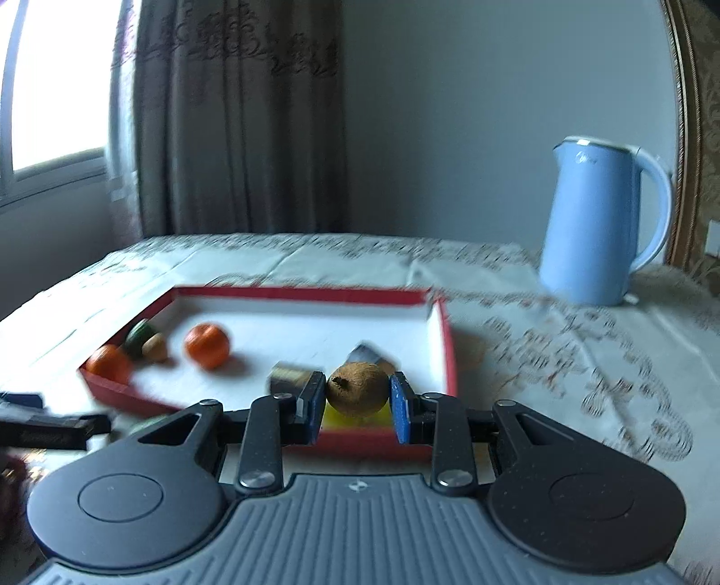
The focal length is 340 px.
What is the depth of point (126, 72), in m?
0.594
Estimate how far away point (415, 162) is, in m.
1.142
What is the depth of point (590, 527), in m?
0.036
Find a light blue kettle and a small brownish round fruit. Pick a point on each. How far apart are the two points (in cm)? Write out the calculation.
Light blue kettle: pixel (591, 257), depth: about 37.2 cm
Small brownish round fruit: pixel (358, 389), depth: about 12.4 cm
Offset across the image: about 32.7 cm
Depth offset = 37.2 - 12.4 = 24.8 cm
Total distance = sqrt(offset across the image^2 + depth offset^2) = sqrt(32.7^2 + 24.8^2) = 41.0 cm
